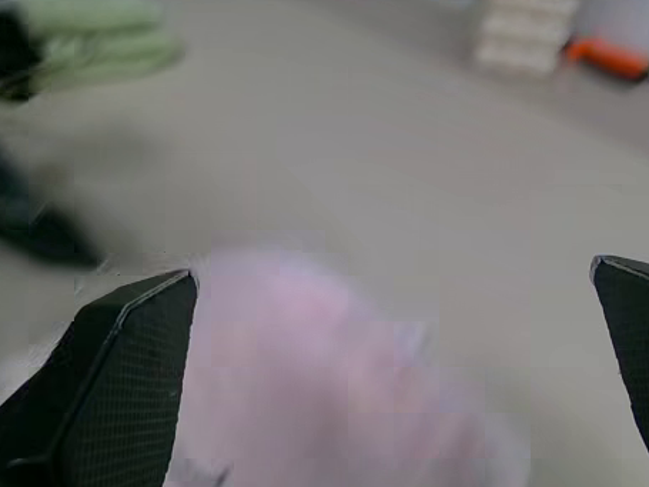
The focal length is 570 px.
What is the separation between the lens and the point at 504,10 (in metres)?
0.52

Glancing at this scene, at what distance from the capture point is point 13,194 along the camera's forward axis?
0.845 feet

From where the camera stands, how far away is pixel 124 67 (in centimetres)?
44.6

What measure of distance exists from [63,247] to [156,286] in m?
0.20

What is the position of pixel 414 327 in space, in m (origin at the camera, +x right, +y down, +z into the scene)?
(0.040, 0.037, 0.245)

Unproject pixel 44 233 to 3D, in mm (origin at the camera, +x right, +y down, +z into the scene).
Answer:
(-130, -5, 267)

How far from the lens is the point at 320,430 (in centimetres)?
20.4

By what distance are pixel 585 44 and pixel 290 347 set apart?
1.763ft

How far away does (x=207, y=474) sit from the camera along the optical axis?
191 mm

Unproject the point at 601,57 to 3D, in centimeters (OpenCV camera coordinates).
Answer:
(29.0, -19.4, 58.0)

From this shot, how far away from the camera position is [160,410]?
8.3cm

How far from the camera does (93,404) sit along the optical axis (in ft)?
0.21

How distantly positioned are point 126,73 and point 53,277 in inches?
9.66

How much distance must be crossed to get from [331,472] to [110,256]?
15.0cm

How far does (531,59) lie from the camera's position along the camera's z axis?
539mm

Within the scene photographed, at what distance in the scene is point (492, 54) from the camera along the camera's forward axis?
539 mm
